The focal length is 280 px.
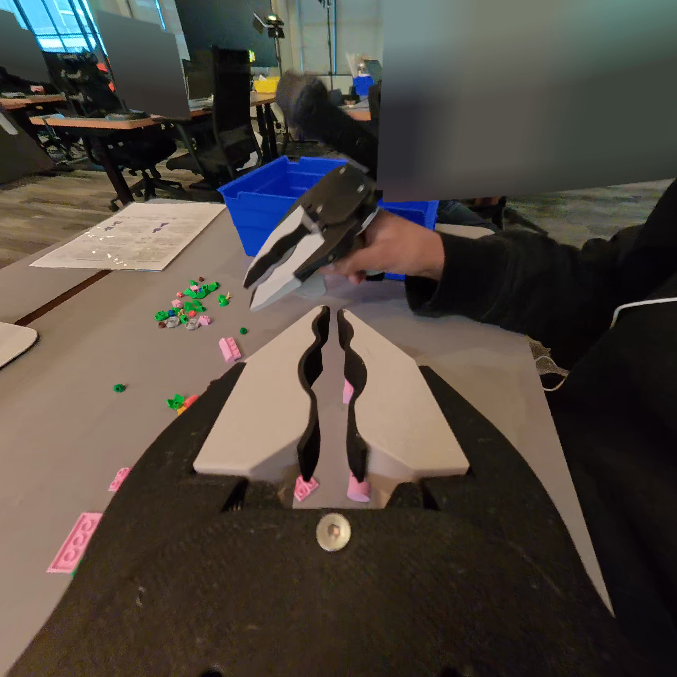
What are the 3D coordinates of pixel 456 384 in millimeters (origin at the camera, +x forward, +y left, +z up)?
(276, -115, -44)

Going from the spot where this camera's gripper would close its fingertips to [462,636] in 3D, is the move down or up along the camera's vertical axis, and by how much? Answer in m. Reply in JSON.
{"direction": "down", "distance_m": 0.056}

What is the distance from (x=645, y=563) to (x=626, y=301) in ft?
0.784

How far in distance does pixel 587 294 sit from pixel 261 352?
356mm

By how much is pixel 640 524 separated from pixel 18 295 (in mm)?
681

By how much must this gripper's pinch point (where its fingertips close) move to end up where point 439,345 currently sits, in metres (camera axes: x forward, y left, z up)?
(0.161, -0.112, -0.022)

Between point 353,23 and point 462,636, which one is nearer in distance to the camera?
point 462,636

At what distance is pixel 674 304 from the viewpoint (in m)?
0.203

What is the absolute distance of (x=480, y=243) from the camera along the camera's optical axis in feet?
0.974

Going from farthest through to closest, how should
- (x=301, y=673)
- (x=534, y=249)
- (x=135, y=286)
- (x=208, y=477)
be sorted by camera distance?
(x=135, y=286)
(x=534, y=249)
(x=208, y=477)
(x=301, y=673)

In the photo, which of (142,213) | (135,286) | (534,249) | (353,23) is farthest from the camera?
(353,23)

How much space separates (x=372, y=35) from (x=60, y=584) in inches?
278.51

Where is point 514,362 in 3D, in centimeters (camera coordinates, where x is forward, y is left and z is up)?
(29.5, -18.3, -2.5)

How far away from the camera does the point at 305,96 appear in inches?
6.98

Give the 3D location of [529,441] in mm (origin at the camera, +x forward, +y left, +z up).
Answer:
(232, -156, -85)

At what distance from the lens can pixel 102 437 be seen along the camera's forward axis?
0.784 ft

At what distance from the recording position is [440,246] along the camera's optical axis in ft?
0.940

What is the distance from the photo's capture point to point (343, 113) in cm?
19.2

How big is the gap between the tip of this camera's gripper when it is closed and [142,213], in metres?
0.659

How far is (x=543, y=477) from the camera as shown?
212 millimetres

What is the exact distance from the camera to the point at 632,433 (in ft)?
0.660

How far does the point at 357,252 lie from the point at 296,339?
0.186 m

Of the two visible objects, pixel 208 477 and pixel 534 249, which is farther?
pixel 534 249

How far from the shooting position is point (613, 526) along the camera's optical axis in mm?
183

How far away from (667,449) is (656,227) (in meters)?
0.199

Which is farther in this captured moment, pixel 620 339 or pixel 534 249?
pixel 534 249

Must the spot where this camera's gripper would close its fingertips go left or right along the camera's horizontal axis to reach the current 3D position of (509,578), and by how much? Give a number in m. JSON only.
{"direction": "right", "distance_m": 0.027}
